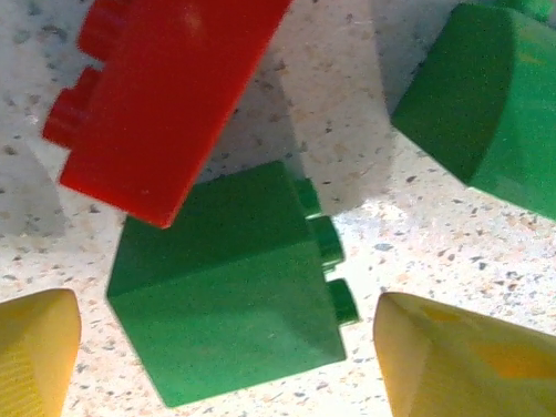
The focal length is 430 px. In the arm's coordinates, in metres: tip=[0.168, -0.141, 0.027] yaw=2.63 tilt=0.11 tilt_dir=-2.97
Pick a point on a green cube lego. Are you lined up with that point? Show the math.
Green cube lego: at (226, 295)
Spot straight below the gripper: (225, 314)
Offset right in the image ~ -0.001 m
Offset up in the image ~ 0.013 m
Image right, in the arm's axes = (cos(yaw), sin(yaw)) = (cos(2.63), sin(2.63)) = (-0.872, 0.490)
Image up, in the arm's axes = (-sin(yaw), cos(yaw)) = (-0.490, -0.872)
Move = offset right * image right + offset up * image up = -0.001 * (-0.872, 0.490) + 0.013 * (-0.490, -0.872) = (-0.005, -0.012) m
Goal = tip + move = (0.168, -0.141) + (-0.005, -0.012) = (0.163, -0.153) m
Length of the move = sqrt((-0.005)**2 + (-0.012)**2) = 0.013 m
Lined up (within 0.02 m)? 0.013 < 0.02, so yes
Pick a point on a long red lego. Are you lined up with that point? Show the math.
Long red lego: at (197, 36)
Spot straight below the gripper: (225, 314)
Offset right in the image ~ -0.005 m
Offset up in the image ~ 0.060 m
Image right, in the arm's axes = (cos(yaw), sin(yaw)) = (cos(2.63), sin(2.63)) = (-0.872, 0.490)
Image up, in the arm's axes = (-sin(yaw), cos(yaw)) = (-0.490, -0.872)
Move = offset right * image right + offset up * image up = -0.005 * (-0.872, 0.490) + 0.060 * (-0.490, -0.872) = (-0.025, -0.055) m
Goal = tip + move = (0.168, -0.141) + (-0.025, -0.055) = (0.143, -0.196) m
Length of the move = sqrt((-0.025)**2 + (-0.055)**2) = 0.060 m
Lined up (within 0.02 m)? 0.060 >= 0.02, so no
